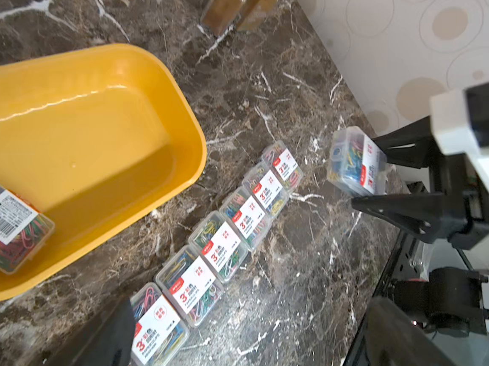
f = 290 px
left or right of the jaws: the shallow yellow plastic tub at pixel (81,129)
=> left
how much further forward from the jaw tips to the shallow yellow plastic tub at pixel (81,129)
=> roughly 23.1 centimeters
